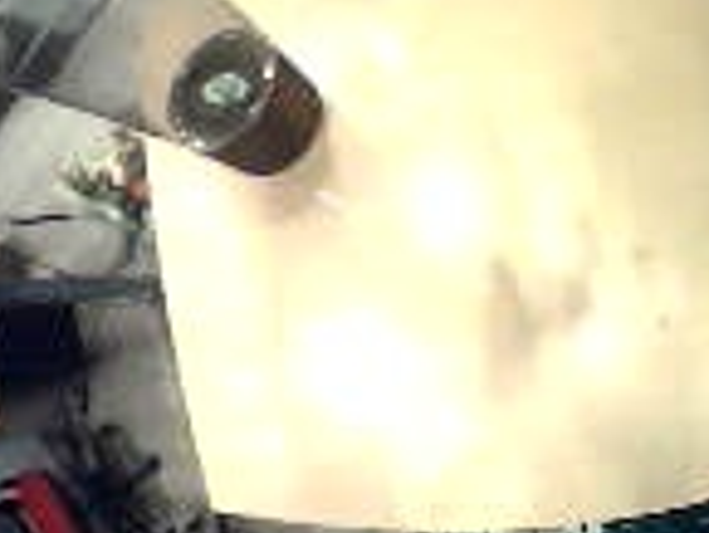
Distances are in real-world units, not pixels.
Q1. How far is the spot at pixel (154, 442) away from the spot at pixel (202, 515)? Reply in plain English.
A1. Approximately 0.42 m.

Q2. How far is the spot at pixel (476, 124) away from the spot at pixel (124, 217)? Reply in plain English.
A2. Approximately 1.38 m.

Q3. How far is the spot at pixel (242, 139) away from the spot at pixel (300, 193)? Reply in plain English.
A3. Approximately 0.09 m.

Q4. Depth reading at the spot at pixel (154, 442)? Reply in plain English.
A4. The camera is 1.40 m from the spot at pixel (154, 442).

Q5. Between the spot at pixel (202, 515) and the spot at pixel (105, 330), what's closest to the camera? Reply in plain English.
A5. Looks like the spot at pixel (202, 515).

